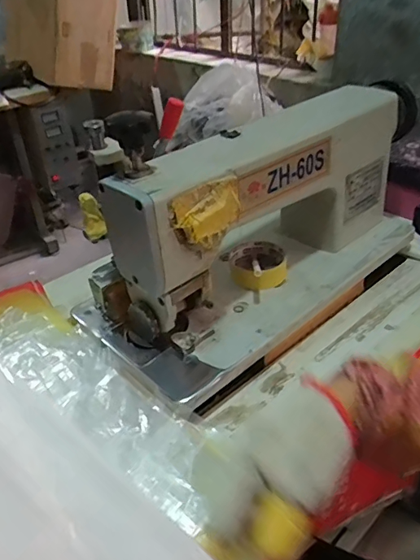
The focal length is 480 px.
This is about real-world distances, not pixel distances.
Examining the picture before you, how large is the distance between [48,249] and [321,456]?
7.680ft

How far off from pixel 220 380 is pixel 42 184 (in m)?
2.03

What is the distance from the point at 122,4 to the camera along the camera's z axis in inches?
88.26

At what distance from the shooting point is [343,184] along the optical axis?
2.169 ft

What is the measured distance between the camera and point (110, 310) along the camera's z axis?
61.6 centimetres

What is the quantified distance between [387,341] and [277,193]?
248 millimetres

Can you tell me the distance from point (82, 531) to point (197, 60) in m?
2.02

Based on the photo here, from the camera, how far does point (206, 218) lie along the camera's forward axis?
0.49 m

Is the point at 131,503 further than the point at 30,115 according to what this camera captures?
No

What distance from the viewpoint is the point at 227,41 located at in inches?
81.28

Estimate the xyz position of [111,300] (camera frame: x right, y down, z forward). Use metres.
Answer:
(-0.124, 0.026, 0.600)

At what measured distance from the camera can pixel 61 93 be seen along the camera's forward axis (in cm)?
200.8

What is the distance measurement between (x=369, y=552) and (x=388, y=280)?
69.4cm

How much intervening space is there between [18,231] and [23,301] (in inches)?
73.54

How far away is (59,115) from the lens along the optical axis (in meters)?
2.04

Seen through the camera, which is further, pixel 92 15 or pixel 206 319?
pixel 92 15

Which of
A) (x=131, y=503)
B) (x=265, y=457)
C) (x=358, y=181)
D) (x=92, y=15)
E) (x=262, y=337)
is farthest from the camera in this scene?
(x=92, y=15)

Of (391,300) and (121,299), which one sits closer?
(121,299)

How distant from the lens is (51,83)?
6.695ft

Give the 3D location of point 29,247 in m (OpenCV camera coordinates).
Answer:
(-0.900, -0.162, 2.402)

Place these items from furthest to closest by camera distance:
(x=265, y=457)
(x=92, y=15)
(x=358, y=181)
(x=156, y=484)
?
(x=92, y=15), (x=358, y=181), (x=156, y=484), (x=265, y=457)

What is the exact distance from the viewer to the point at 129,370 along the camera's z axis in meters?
0.55

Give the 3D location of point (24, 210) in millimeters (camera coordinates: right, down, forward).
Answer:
(-909, -342, 2351)
